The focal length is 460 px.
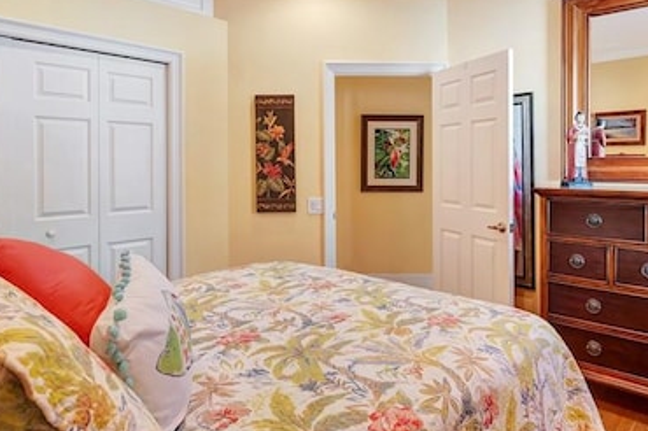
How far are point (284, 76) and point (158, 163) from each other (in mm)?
1098

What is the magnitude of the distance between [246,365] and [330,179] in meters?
2.30

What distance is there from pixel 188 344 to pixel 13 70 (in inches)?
88.1

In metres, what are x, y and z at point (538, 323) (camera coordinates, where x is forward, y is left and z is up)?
(1.61, -0.74, -0.36)

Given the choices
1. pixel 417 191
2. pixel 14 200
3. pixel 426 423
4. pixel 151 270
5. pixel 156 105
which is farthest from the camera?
pixel 417 191

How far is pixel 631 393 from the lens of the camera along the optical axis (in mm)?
2559

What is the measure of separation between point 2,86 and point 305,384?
2405 mm

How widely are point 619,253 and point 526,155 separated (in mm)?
916

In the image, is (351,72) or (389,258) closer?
(351,72)

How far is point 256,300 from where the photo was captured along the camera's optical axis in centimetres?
184

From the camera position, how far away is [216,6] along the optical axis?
3.32m

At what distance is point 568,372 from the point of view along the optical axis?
1.59m

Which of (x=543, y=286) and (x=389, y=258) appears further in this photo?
(x=389, y=258)

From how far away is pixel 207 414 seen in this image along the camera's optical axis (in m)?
1.06

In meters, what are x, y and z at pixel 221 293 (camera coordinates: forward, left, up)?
(1.93, 0.41, -0.30)

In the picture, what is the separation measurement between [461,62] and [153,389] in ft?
10.1

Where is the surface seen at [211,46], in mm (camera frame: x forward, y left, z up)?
(3269, 815, 1233)

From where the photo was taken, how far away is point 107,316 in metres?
0.97

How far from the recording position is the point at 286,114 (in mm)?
3399

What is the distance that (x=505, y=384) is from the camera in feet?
4.20

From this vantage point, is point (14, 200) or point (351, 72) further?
point (351, 72)

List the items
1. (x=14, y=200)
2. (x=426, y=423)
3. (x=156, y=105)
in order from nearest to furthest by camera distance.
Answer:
1. (x=426, y=423)
2. (x=14, y=200)
3. (x=156, y=105)

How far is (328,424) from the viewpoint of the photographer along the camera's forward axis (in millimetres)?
1014
